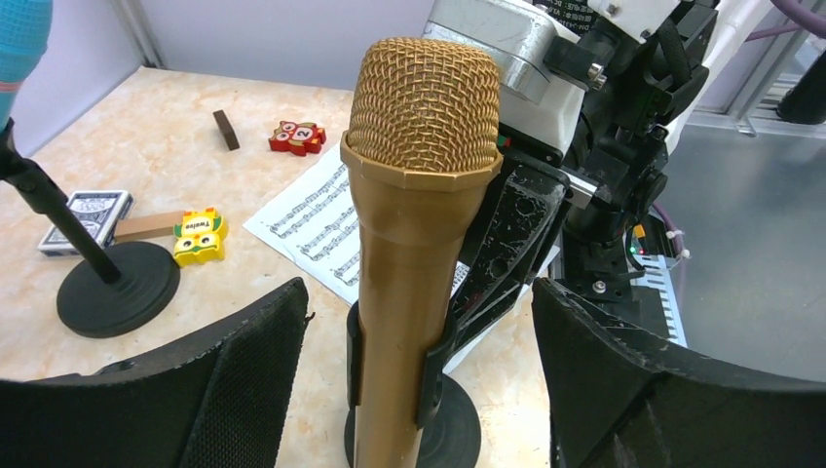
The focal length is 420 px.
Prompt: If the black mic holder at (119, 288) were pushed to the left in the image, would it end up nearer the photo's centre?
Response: no

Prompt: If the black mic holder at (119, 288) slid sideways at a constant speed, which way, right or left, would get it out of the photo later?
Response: right

